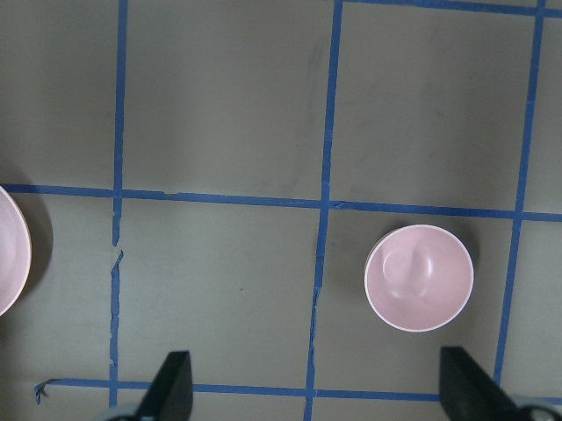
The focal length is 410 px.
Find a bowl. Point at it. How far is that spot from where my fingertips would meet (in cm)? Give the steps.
Where the fingertips would meet: pixel (313, 358), depth ≈ 16.0 cm
Bowl: pixel (418, 267), depth ≈ 49.5 cm
Forward = object depth - fingertip depth = 49.5 - 16.0 = 33.5 cm
Right of the fingertips ≈ 15.3 cm
Down from the fingertips ≈ 1.0 cm
Total distance = √(forward² + right² + down²) = √(33.5² + 15.3² + 1.0²) = 36.8 cm
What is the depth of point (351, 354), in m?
0.508
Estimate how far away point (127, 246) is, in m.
0.485
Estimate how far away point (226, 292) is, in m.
0.495
